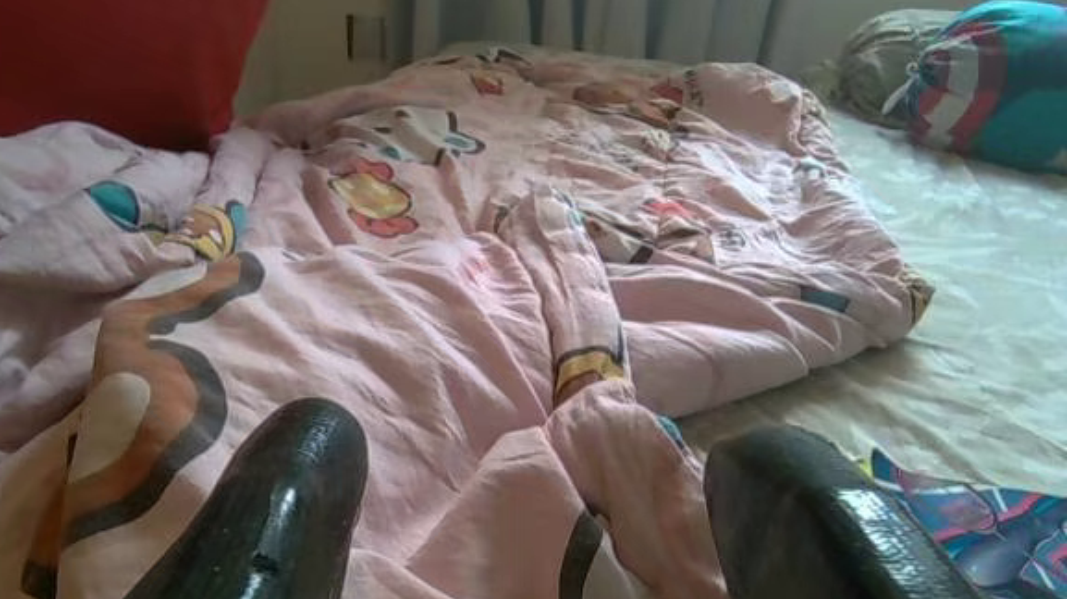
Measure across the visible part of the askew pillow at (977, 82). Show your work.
Actual span ≈ 19.9 cm
Opposite edges: (977, 6), (977, 156)
Apparent span = 156 - 6 = 150 px
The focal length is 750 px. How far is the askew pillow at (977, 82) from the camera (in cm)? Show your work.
Depth = focal length * actual span / apparent span = 750 * 19.9 / 150 = 99.5 cm
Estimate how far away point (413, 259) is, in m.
0.381
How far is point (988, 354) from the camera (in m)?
0.545
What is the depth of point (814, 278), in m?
0.486
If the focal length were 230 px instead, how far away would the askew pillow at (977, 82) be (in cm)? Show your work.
Depth = focal length * actual span / apparent span = 230 * 19.9 / 150 = 30.5 cm
